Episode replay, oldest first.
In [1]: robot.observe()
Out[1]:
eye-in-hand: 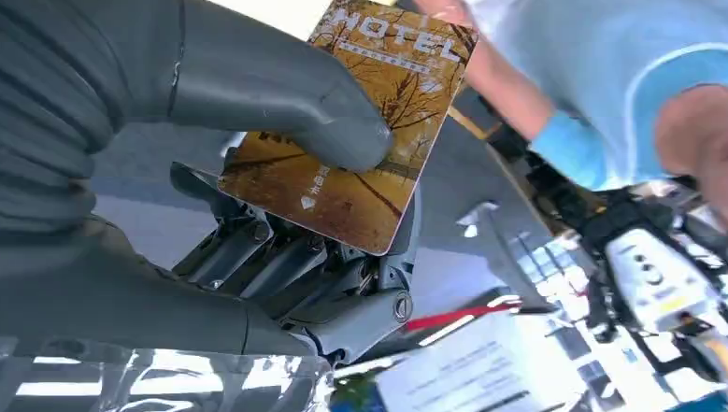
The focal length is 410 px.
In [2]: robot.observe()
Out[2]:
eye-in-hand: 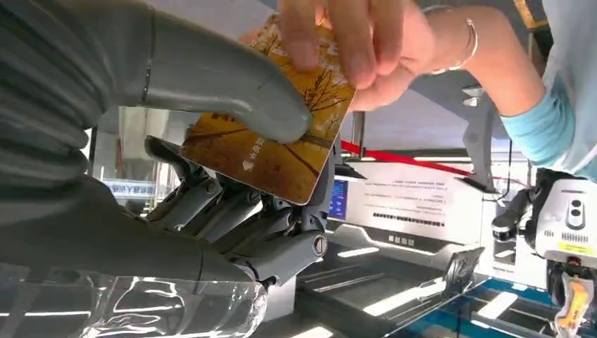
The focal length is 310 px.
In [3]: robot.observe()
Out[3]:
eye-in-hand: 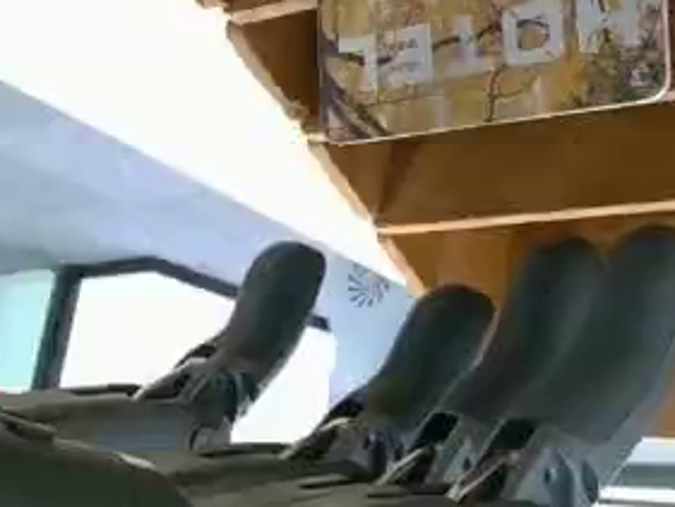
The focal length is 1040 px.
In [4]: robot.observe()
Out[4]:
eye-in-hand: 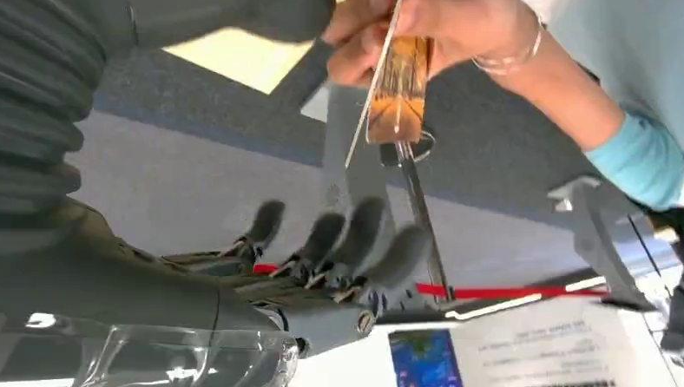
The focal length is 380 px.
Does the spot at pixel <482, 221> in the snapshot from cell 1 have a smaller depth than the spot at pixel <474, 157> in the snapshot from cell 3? no
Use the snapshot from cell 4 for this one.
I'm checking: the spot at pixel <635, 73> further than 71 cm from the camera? no
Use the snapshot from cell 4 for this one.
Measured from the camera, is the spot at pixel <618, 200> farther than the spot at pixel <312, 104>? yes
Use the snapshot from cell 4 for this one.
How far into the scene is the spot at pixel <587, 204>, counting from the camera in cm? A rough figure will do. about 314 cm
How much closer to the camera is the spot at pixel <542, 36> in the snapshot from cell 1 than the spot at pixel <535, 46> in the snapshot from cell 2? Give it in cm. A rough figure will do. 139 cm
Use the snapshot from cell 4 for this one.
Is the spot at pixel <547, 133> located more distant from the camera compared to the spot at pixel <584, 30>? yes
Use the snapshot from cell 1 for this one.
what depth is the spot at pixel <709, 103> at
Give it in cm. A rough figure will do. about 58 cm
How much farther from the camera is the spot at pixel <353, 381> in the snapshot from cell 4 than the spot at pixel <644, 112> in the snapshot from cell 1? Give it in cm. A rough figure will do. 286 cm
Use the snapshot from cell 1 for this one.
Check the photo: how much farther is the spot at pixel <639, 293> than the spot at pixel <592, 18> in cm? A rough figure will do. about 92 cm
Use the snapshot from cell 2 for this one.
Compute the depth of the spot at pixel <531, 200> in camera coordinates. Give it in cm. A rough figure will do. about 153 cm
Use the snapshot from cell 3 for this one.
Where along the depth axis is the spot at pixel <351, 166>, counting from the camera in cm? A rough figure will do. about 19 cm
